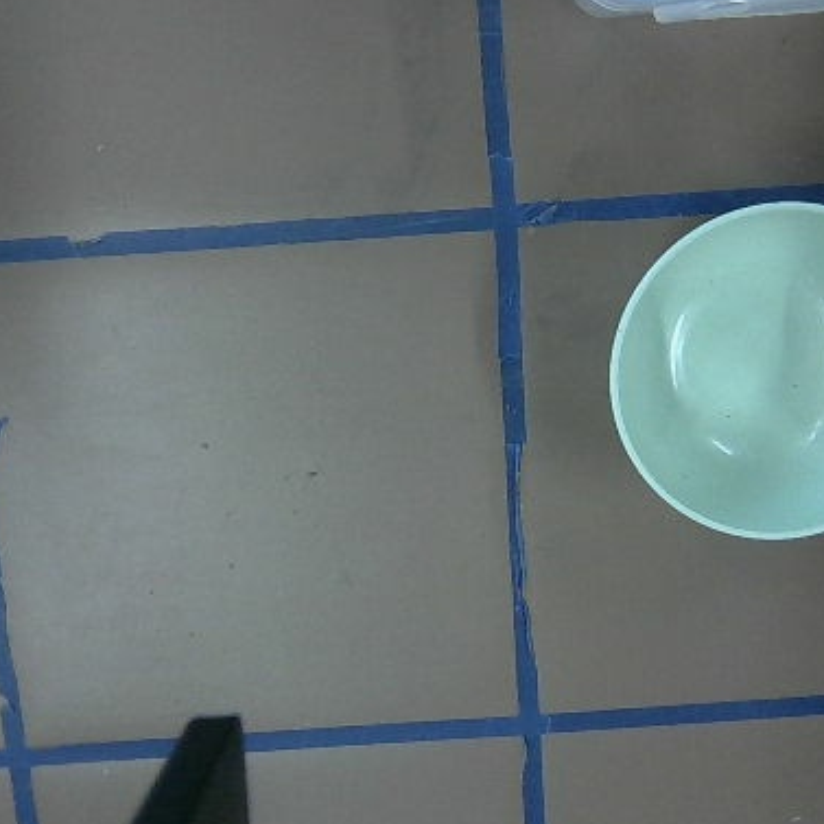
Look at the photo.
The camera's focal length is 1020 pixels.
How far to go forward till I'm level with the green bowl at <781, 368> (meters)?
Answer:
0.295 m.
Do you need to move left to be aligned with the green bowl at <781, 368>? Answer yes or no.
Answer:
No.
